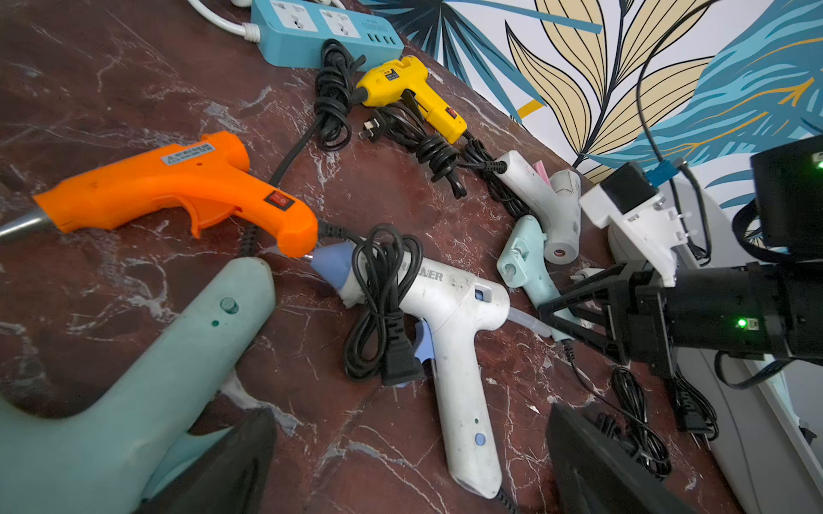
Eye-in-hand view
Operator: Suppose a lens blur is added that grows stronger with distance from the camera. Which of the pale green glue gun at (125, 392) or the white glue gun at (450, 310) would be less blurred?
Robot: the pale green glue gun
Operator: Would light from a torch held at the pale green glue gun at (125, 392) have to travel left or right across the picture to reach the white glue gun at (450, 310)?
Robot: right
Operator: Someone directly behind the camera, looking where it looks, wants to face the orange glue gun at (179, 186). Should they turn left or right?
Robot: left
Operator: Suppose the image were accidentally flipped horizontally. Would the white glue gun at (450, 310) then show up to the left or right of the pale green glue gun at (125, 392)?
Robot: left
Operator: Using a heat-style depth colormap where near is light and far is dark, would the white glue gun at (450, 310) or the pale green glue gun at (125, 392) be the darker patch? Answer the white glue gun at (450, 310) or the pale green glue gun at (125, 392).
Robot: the white glue gun
